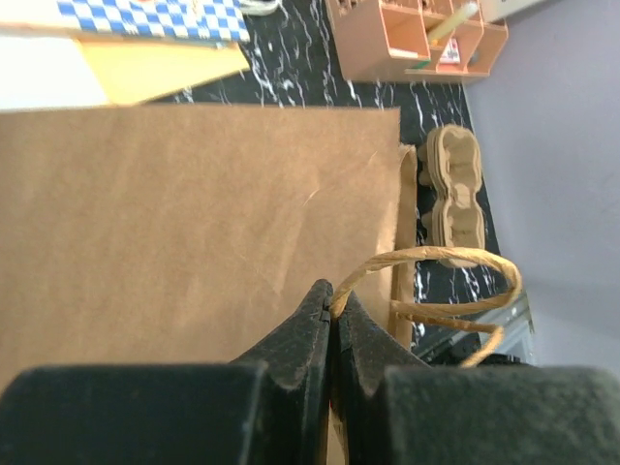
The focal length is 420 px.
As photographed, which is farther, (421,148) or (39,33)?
(421,148)

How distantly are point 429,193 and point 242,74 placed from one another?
1.136 feet

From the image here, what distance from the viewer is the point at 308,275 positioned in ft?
0.591

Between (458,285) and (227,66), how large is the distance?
49.8 centimetres

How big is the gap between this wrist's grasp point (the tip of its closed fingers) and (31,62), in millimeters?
354

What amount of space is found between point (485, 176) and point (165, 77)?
629 mm

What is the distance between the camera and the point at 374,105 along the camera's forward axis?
61.3cm

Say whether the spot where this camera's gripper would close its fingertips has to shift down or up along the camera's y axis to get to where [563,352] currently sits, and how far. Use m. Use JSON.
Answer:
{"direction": "down", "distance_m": 0.217}

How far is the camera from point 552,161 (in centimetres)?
70.8

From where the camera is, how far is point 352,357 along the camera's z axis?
7.8 centimetres

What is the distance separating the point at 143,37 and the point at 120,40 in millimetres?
22

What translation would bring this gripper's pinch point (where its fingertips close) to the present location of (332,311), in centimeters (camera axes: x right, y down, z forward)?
(-0.3, 0.1, -4.1)

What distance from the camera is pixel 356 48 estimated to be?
1.803 feet

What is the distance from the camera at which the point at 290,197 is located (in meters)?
0.196

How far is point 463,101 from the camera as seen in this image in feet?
2.476

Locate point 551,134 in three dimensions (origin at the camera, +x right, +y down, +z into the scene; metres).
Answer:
(0.422, -0.172, 0.699)

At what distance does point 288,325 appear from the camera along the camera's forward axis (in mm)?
98

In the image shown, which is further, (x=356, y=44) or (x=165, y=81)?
(x=356, y=44)

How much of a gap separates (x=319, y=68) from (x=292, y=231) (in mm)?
427

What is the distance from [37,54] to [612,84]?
2.433ft

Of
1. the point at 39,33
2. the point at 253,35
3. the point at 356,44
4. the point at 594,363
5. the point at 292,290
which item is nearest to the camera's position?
the point at 292,290

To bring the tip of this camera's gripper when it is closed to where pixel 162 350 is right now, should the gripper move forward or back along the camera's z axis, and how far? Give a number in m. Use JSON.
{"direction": "forward", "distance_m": 0.049}

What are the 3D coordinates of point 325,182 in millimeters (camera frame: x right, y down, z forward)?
(7, -23, 193)

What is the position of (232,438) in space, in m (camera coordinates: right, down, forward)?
(-0.006, 0.015, 0.030)

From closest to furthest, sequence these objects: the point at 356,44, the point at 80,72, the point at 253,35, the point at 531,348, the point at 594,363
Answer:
1. the point at 80,72
2. the point at 253,35
3. the point at 356,44
4. the point at 594,363
5. the point at 531,348

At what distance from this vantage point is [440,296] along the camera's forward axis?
0.668m
